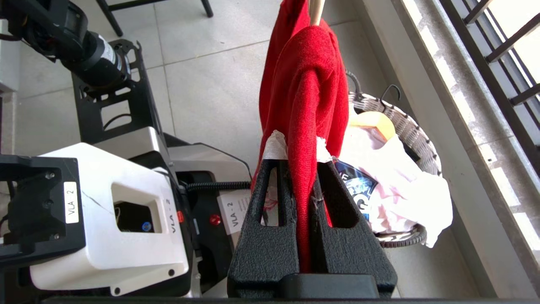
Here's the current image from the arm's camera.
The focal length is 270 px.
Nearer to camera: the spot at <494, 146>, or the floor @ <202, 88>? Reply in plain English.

Should be the spot at <494, 146>.

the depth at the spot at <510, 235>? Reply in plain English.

I'd estimate 662 mm.

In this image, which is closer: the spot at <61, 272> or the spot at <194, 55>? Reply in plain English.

The spot at <61, 272> is closer.

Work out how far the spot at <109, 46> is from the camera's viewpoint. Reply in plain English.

Estimated at 528 mm.

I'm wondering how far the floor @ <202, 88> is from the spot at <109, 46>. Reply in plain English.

576 mm or so.

